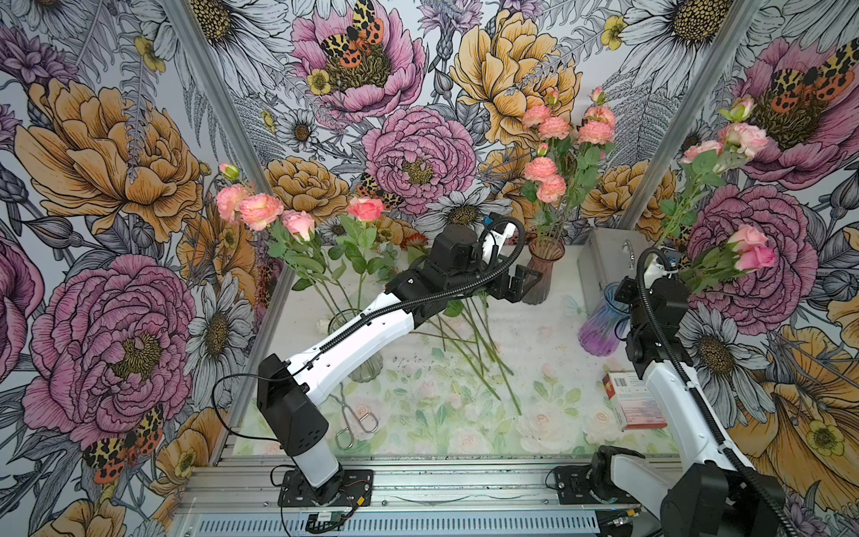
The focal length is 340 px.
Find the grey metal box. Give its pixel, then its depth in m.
(605, 257), 1.001 m
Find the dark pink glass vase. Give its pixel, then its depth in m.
(544, 250), 0.983 m
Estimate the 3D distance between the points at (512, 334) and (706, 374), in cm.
48.8
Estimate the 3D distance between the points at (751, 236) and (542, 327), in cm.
52.5
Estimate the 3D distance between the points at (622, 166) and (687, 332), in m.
0.513
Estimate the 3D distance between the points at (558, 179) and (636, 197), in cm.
44.2
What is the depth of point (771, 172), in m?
0.690
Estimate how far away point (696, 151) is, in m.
0.632
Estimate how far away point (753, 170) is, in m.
0.728
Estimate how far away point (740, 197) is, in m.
0.761
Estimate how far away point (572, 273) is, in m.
1.167
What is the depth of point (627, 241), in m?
0.982
